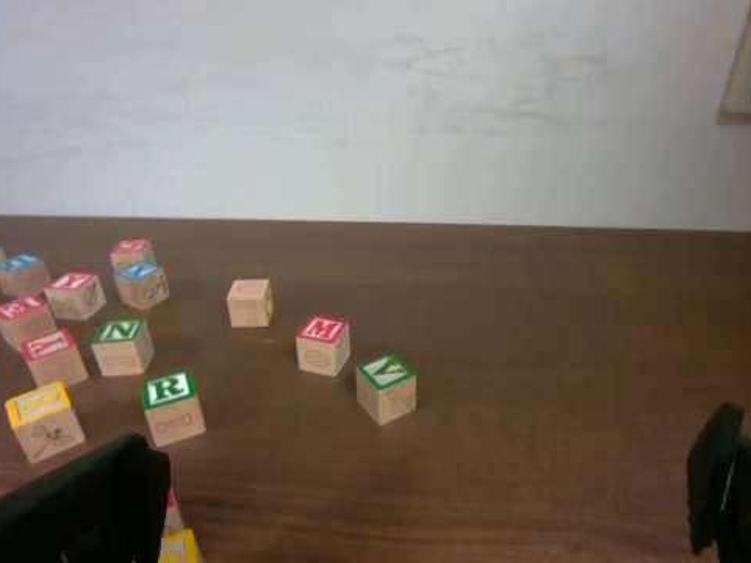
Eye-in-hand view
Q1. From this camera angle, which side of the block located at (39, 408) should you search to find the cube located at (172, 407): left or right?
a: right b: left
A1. a

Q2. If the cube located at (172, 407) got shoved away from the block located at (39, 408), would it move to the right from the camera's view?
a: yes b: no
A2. a

